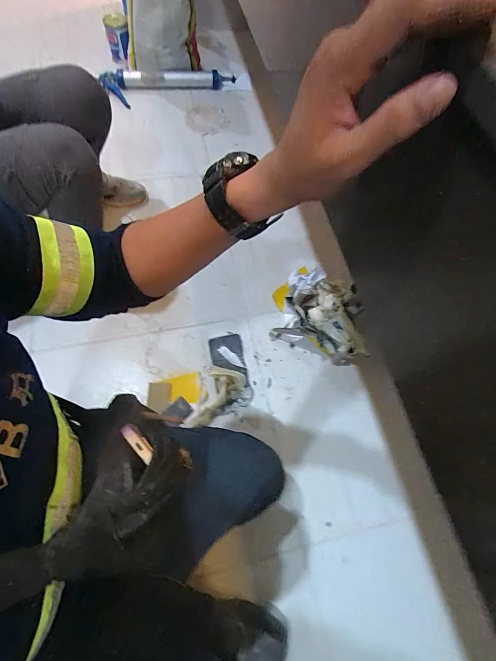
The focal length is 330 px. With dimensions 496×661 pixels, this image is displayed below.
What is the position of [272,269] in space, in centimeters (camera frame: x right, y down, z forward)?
(7.8, -19.5, 106.2)

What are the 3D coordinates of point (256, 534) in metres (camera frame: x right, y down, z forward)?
(0.020, 0.477, 0.773)

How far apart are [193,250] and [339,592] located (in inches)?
32.00

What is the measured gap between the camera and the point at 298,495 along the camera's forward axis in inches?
31.61

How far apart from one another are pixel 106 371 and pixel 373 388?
0.727 meters

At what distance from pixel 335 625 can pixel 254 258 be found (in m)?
0.954

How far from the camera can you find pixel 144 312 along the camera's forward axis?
97.4 centimetres

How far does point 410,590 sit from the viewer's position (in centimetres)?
74.0

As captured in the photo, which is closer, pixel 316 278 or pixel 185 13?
pixel 316 278

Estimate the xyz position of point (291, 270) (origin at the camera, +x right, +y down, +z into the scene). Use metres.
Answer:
(0.140, -0.193, 1.059)

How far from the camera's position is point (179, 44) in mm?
1280

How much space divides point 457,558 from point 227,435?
1.934 feet

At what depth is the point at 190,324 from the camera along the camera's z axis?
3.181 feet

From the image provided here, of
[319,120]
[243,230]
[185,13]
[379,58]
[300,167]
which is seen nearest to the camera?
[379,58]

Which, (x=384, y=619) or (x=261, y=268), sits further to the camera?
(x=261, y=268)

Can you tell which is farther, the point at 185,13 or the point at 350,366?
the point at 185,13

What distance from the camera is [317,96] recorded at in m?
0.198

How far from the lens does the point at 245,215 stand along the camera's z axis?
0.288 metres

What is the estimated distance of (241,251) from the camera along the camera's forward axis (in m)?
1.082

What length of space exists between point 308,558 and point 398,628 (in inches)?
8.89

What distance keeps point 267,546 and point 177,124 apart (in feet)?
4.846

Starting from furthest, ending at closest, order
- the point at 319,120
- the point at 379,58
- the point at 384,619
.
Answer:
1. the point at 384,619
2. the point at 319,120
3. the point at 379,58

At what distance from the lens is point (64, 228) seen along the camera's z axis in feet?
1.054
